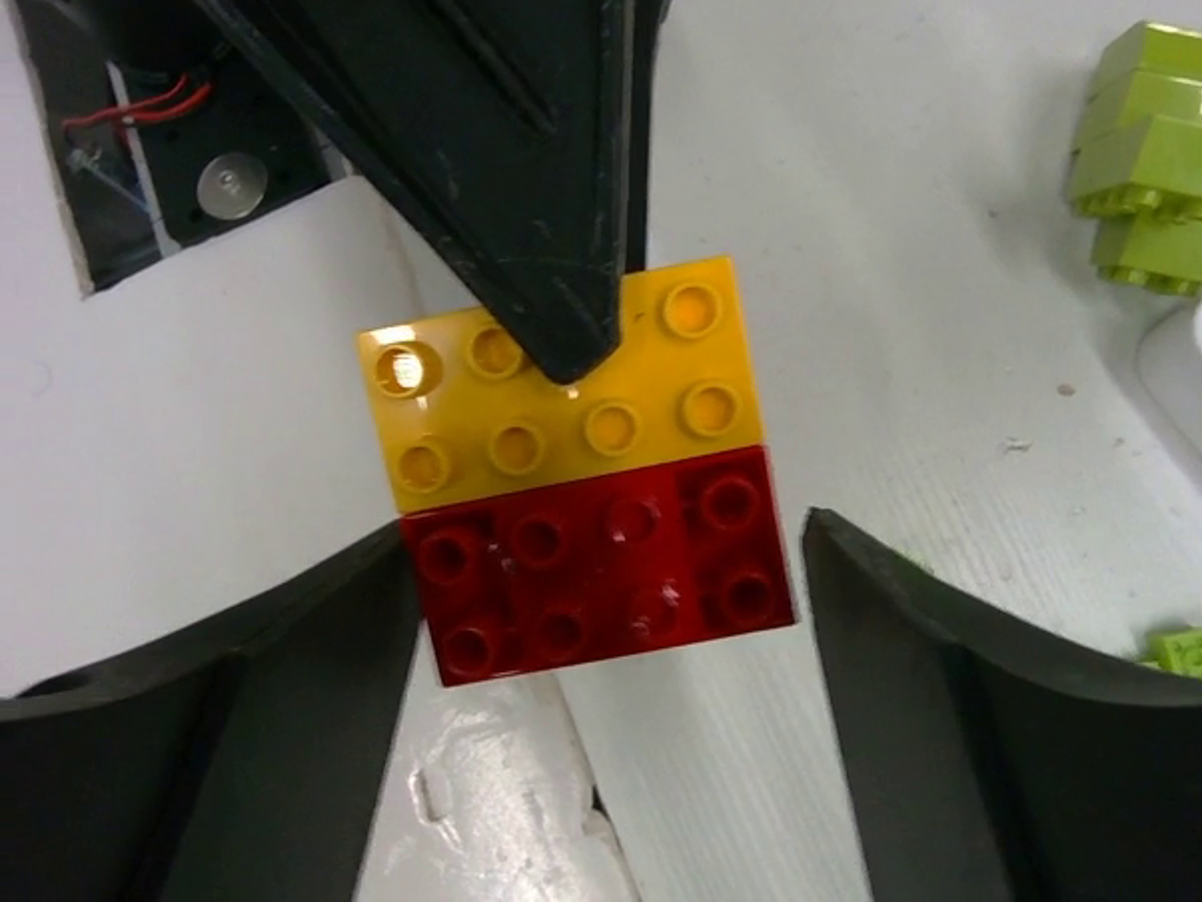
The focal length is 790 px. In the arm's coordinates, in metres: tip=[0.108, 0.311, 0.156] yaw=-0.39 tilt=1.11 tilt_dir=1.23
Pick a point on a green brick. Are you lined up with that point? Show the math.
Green brick: pixel (1165, 258)
Spot straight below the gripper: (615, 530)
Offset right in the image: about 0.164 m
Offset up in the image: about 0.095 m
Image right, in the arm's axes = (cos(yaw), sin(yaw)) = (cos(-0.39), sin(-0.39)) = (0.925, -0.380)
Image up, in the arm's axes = (-sin(yaw), cos(yaw)) = (0.380, 0.925)
Move = offset right * image right + offset up * image up = 0.164 * (0.925, -0.380) + 0.095 * (0.380, 0.925) = (0.188, 0.026) m
New position = tip + move = (0.108, 0.311) + (0.188, 0.026) = (0.296, 0.337) m
Length of the move = sqrt(0.188^2 + 0.026^2) = 0.190 m
Lined up (within 0.02 m)? 0.190 >= 0.02, so no
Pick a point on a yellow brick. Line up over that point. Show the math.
Yellow brick: pixel (472, 422)
Spot straight below the gripper: (615, 530)
Offset right in the image: about -0.021 m
Offset up in the image: about 0.016 m
Image right, in the arm's axes = (cos(yaw), sin(yaw)) = (cos(-0.39), sin(-0.39)) = (0.925, -0.380)
Image up, in the arm's axes = (-sin(yaw), cos(yaw)) = (0.380, 0.925)
Move = offset right * image right + offset up * image up = -0.021 * (0.925, -0.380) + 0.016 * (0.380, 0.925) = (-0.013, 0.023) m
New position = tip + move = (0.108, 0.311) + (-0.013, 0.023) = (0.095, 0.334) m
Length of the move = sqrt((-0.013)^2 + 0.023^2) = 0.026 m
Lined up to begin with (within 0.02 m)? 0.026 >= 0.02, so no
